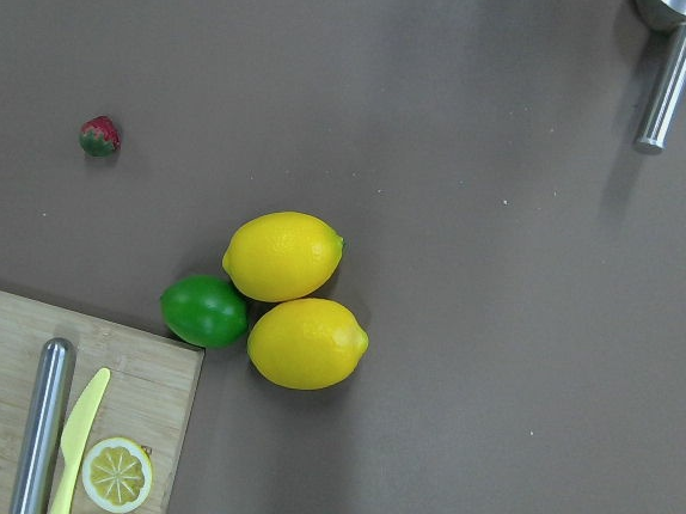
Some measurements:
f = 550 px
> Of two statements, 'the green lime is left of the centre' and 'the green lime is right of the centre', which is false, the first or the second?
the second
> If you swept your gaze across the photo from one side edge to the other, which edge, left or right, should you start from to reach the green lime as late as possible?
right
